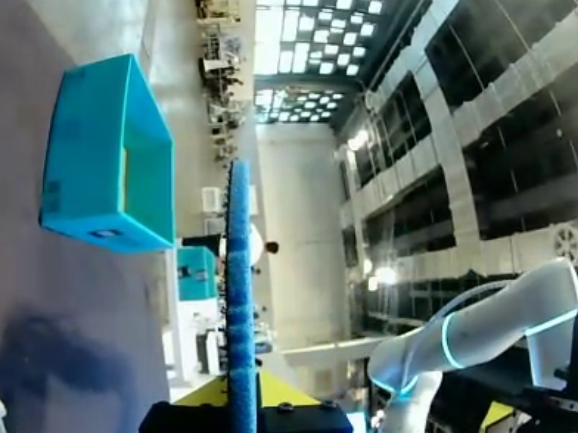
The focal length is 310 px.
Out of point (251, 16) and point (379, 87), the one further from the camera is point (379, 87).
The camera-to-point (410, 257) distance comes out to 7.30 m.
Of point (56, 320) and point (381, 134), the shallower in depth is point (56, 320).
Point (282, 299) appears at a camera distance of 8.86 m.
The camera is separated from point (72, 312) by 0.42 m.
